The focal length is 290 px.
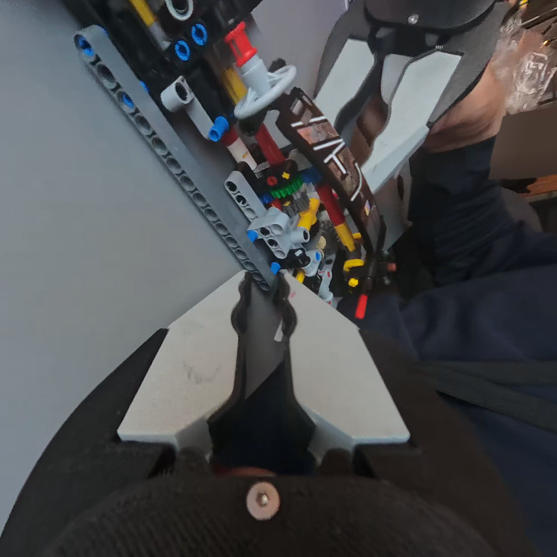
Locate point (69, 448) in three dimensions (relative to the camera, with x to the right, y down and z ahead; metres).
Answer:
(-0.045, 0.036, 0.056)

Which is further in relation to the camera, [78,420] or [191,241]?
[191,241]

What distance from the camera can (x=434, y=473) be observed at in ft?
0.183

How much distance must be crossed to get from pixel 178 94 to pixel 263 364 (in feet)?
0.432

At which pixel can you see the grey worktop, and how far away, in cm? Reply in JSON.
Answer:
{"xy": [17, 181], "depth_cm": 8.1}

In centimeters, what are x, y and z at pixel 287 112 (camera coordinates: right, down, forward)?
(0.3, -6.5, 11.9)

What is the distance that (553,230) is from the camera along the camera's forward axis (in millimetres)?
1022

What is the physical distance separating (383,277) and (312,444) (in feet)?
0.456

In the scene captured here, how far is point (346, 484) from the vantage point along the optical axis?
5.0 centimetres

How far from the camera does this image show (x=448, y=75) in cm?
17.5

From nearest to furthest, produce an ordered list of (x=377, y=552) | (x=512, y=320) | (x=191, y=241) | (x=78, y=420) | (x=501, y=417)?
(x=377, y=552), (x=78, y=420), (x=191, y=241), (x=501, y=417), (x=512, y=320)

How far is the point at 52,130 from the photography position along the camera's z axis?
3.52 inches

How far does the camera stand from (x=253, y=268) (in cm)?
15.4

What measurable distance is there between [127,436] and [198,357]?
0.027m

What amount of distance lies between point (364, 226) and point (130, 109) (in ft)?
0.352

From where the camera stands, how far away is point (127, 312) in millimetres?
103

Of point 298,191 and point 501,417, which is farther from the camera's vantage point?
point 501,417

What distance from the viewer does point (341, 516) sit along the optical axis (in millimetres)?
45
